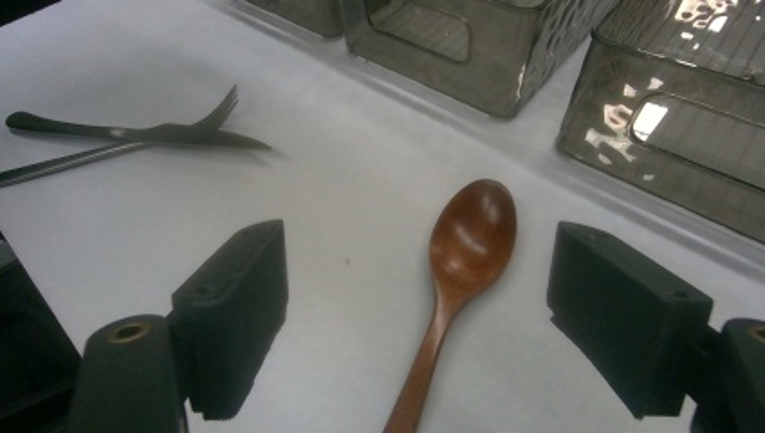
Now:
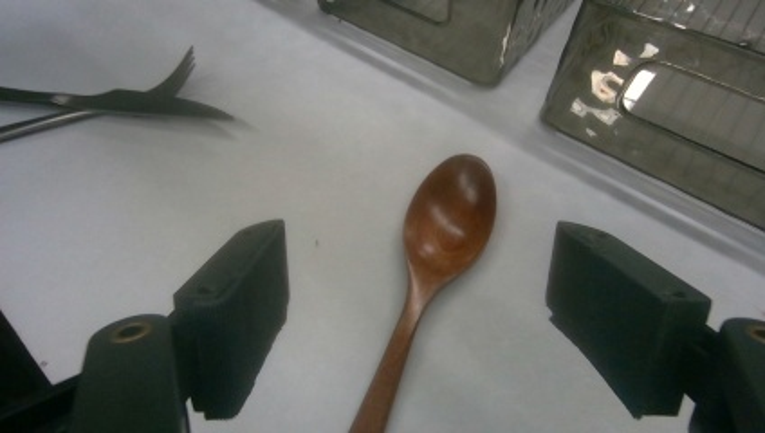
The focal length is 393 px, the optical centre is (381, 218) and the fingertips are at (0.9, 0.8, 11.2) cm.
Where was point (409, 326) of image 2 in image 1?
[436, 338]
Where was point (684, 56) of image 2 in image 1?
[691, 89]
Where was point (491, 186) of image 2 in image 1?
[511, 209]
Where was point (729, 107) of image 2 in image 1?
[738, 134]
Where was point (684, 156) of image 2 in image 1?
[696, 180]
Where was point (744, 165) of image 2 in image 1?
[755, 188]
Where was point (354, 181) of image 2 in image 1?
[382, 205]
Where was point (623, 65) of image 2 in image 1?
[631, 97]
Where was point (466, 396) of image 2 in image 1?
[492, 406]
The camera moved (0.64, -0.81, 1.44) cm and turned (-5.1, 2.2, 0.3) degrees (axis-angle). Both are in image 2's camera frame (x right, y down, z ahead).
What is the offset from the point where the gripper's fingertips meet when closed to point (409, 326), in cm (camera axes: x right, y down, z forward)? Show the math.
Same point in image 1: (436, 338)
Lens distortion: small
Corrected for the turn = (436, 338) rotated by (5.1, -2.2, -0.3) degrees = (420, 300)
Parallax in y = 300 - 326 = -26 px
Pixels from centre = 300 - 218 = 82 px
Depth = (focal length × move down - pixels from centre × move ahead) / parallax = (393 × (-0.81) - 82 × 1.44) / (-26) = (-318.33 - 118.08) / (-26) = -436.41 / (-26) = 16.8 cm
Right of the camera = (x - centre x) × depth / focal length = (409 - 381) × 16.8 / 393 = 1.2 cm
Down from the camera = (y - centre y) × depth / focal length = (326 - 218) × 16.8 / 393 = 4.6 cm
Offset = (right, down, depth) - fingertips = (1.2, 4.6, 16.8) - (0.9, 0.8, 11.2) = (0.3, 3.8, 5.6) cm
If I closed now, would that point be between the fingertips? no
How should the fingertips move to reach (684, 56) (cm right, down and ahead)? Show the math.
Same point in image 1: (691, 89)
Lens distortion: small, but the shift is too small to rely on once the turn is undone
Estimated depth ≈ 15.3 cm
Right of the camera = (x - centre x) × depth / focal length = (684 - 381) × 15.3 / 393 = 11.8 cm
Down from the camera = (y - centre y) × depth / focal length = (56 - 218) × 15.3 / 393 = -6.3 cm
Offset = (right, down, depth) - fingertips = (11.8, -6.3, 15.3) - (0.9, 0.8, 11.2) = (10.9, -7.1, 4.1) cm
If I closed now, would that point be between the fingertips? no
